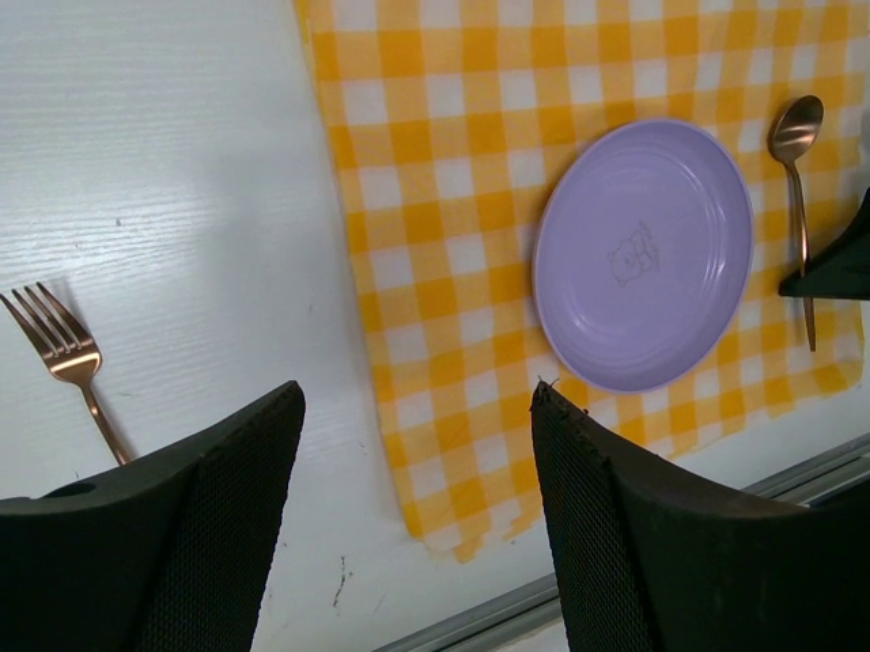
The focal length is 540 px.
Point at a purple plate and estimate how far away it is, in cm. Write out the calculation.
Location: (645, 245)
Edges: (603, 387), (683, 123)
Apparent size = sqrt((683 - 603)**2 + (387 - 123)**2) = 276 px
Physical size ~ 19.6 cm
Distance = focal length * physical size / apparent size = 540 * 19.6 / 276 = 38.3 cm
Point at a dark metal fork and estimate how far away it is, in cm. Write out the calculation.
Location: (64, 345)
Edges: (62, 380), (100, 354)
Apparent size = sqrt((100 - 62)**2 + (380 - 354)**2) = 46 px
Physical size ~ 2.4 cm
Distance = focal length * physical size / apparent size = 540 * 2.4 / 46 = 28.2 cm
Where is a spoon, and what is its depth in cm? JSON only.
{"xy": [795, 129], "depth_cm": 42.5}
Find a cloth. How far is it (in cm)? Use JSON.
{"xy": [460, 107], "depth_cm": 33.8}
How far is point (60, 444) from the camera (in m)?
0.302
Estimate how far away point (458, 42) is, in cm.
32.6
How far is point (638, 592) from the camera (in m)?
0.070
